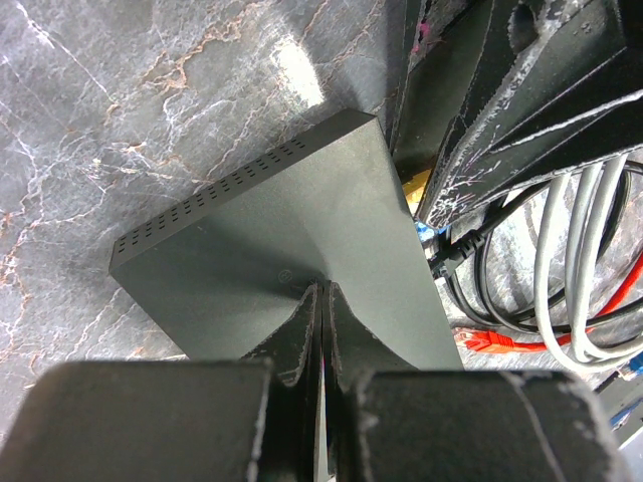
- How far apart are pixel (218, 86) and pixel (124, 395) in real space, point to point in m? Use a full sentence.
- Pixel (124, 395) lies at a distance from pixel (218, 86) of about 0.12 m.
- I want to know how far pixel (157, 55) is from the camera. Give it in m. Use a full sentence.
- The camera is separated from pixel (157, 55) by 0.12 m.
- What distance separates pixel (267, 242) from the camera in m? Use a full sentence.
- Judging by eye, pixel (267, 242) is 0.14 m from the camera.
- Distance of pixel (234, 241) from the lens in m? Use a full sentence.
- The camera sees pixel (234, 241) at a depth of 0.13 m.
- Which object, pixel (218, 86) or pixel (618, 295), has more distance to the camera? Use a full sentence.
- Of pixel (218, 86) and pixel (618, 295), the one with the larger depth is pixel (618, 295).
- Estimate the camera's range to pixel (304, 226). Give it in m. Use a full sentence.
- Judging by eye, pixel (304, 226) is 0.14 m from the camera.
